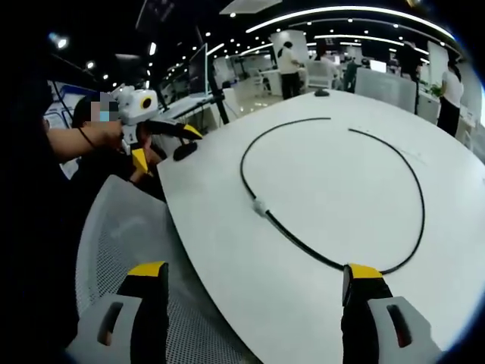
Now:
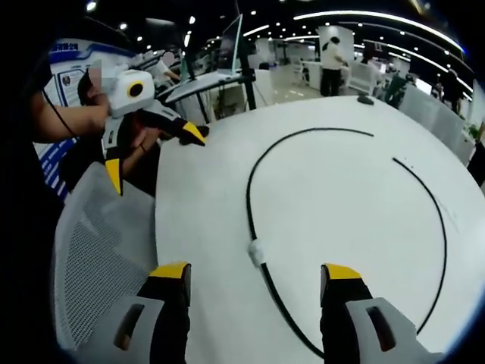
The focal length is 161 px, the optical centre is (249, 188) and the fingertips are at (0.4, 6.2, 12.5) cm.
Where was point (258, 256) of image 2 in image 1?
[262, 206]
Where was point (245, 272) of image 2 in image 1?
[254, 224]
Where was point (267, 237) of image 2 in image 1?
[268, 196]
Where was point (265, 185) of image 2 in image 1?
[255, 169]
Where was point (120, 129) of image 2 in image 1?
[136, 132]
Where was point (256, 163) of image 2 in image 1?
[243, 156]
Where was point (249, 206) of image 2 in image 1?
[245, 182]
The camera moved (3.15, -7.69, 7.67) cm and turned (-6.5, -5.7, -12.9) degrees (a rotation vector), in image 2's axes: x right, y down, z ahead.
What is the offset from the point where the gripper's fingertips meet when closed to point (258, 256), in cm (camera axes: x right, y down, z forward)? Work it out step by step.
Match in image 1: (262, 206)
Lens distortion: small
Corrected for the turn = (262, 206) rotated by (6.5, 5.7, 12.9) degrees = (276, 192)
Disparity in y = 192 − 256 = -64 px
Pixels from centre = 192 − 188 = 4 px
Depth = (focal length × move down − pixels from centre × move ahead) / disparity = (161 × (-7.69) − 4 × 7.67) / (-64) = (-1238.09 − 30.68) / (-64) = -1268.77 / (-64) = 19.8 cm
Right of the camera ≈ 1.2 cm
Down from the camera ≈ 8.9 cm
Offset = (right, down, depth) − fingertips = (1.2, 8.9, 19.8) − (0.4, 6.2, 12.5) = (0.8, 2.7, 7.3) cm
Is that point where the fingertips would close? no
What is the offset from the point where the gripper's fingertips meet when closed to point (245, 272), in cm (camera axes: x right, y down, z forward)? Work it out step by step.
Match in image 1: (254, 224)
Lens distortion: too large to triangulate
Depth ≈ 18.5 cm
Right of the camera ≈ -0.6 cm
Down from the camera ≈ 10.7 cm
Offset = (right, down, depth) − fingertips = (-0.6, 10.7, 18.5) − (0.4, 6.2, 12.5) = (-1.0, 4.5, 6.0) cm
Is that point where the fingertips would close? no
